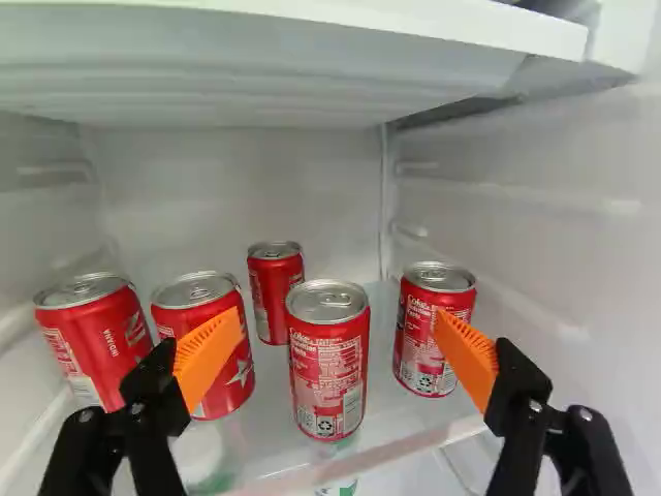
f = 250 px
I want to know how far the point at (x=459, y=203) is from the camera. About 25.7 centimetres from the camera.
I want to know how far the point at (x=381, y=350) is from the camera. About 27.3 centimetres from the camera.
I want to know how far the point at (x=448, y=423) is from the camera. About 19.1 centimetres from the camera.
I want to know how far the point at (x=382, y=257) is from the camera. About 41.6 centimetres from the camera.
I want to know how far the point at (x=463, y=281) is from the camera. About 18.8 centimetres from the camera.
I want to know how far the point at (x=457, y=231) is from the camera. About 26.5 centimetres from the camera.
